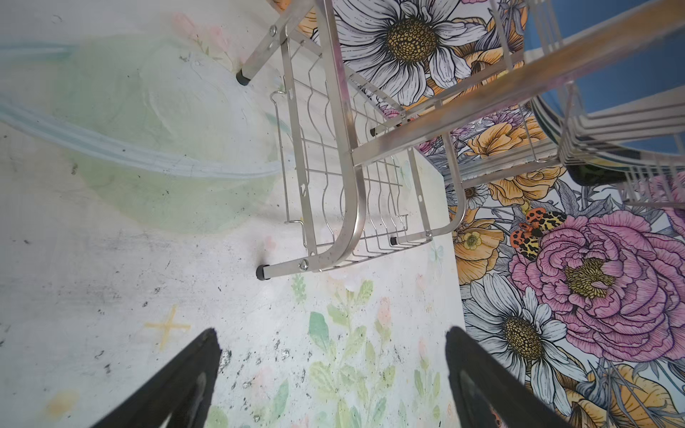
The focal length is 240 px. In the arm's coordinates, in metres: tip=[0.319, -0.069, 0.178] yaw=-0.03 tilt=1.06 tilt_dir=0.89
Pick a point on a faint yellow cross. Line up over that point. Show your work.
Faint yellow cross: pixel (168, 328)
Going straight down, the gripper lands at: (187, 313)
Offset right in the picture: about -0.013 m
Offset up in the picture: about -0.010 m
Picture right, in the arm's axes = (cos(yaw), sin(yaw)) = (cos(-0.03), sin(-0.03)) = (1.000, -0.030)
Picture up, in the arm's axes = (-sin(yaw), cos(yaw)) = (0.030, 1.000)
Move = offset right * picture right + offset up * picture up = -0.013 * (1.000, -0.030) + (-0.010) * (0.030, 1.000) = (-0.013, -0.010) m
Goal = tip + move = (0.319, -0.069) + (-0.013, -0.010) = (0.306, -0.079) m
Distance to move = sqrt((-0.013)^2 + (-0.010)^2) = 0.016 m
Lined up before the move (within 0.02 m)? 0.016 < 0.02, so yes
